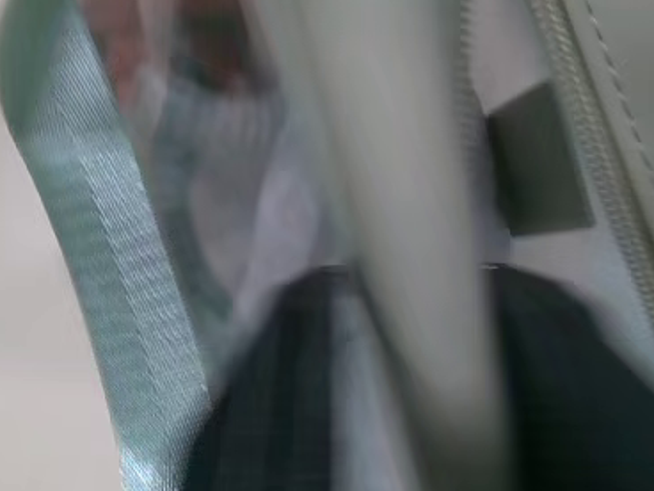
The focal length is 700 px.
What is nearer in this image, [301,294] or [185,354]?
[301,294]

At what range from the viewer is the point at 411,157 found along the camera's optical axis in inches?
2.92

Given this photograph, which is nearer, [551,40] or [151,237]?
[551,40]

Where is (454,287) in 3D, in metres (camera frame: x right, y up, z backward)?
(0.013, -0.004, -0.072)

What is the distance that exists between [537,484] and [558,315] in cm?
1.8

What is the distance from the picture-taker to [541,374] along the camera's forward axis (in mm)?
67

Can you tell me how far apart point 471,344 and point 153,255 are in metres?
0.067

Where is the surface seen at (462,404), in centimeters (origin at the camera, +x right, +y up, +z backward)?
(1.4, -1.6, -7.1)

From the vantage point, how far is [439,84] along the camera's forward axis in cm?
7.4

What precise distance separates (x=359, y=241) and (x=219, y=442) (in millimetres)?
26

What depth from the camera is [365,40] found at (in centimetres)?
7.5

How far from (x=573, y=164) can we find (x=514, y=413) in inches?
1.44

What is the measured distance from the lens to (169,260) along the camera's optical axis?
120 mm

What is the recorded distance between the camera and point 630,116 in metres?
0.088

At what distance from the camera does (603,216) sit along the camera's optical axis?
90 mm

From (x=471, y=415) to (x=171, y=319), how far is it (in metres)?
0.065

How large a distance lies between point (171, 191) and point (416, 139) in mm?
58

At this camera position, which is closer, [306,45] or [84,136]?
[306,45]

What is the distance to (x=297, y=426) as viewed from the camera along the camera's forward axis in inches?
2.56

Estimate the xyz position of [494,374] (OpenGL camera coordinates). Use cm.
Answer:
(1.7, -1.3, -7.1)

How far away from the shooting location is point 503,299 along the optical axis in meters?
0.074
